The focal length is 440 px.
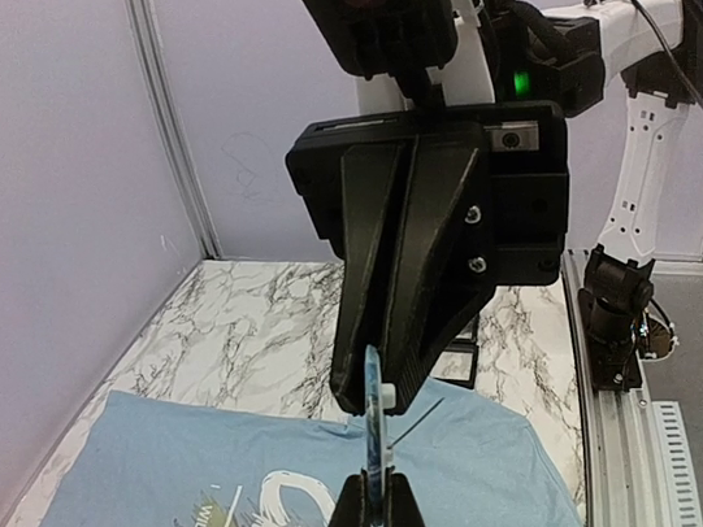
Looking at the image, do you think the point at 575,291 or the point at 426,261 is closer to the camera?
the point at 426,261

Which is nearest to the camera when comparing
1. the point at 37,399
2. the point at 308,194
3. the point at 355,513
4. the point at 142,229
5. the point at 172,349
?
the point at 355,513

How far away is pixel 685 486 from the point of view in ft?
1.100

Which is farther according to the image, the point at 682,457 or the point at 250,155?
the point at 250,155

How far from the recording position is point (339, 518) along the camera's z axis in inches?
2.84

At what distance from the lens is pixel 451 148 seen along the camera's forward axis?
12.8 cm

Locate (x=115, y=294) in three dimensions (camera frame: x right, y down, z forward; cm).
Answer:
(-41.6, 5.3, 69.5)

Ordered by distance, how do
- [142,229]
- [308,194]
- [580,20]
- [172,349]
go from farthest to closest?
1. [142,229]
2. [172,349]
3. [580,20]
4. [308,194]

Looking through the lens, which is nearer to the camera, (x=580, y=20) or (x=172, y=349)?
(x=580, y=20)

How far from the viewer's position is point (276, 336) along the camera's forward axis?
2.184 ft

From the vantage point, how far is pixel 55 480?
0.472 m

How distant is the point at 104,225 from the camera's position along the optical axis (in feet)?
2.194

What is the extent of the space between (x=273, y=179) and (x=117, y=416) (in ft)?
1.647

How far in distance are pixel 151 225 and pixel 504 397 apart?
0.679 metres

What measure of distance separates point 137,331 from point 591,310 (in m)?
0.743

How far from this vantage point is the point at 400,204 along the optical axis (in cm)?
13.3

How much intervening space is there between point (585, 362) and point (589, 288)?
0.103m

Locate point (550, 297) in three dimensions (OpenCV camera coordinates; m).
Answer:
(0.304, 0.053, 0.624)

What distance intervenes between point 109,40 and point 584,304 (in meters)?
0.897

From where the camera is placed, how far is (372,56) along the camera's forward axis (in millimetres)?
115

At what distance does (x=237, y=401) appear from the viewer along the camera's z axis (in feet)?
1.855

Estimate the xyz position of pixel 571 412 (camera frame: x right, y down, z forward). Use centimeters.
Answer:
(25.8, 17.7, 45.4)

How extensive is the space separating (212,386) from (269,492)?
205 millimetres
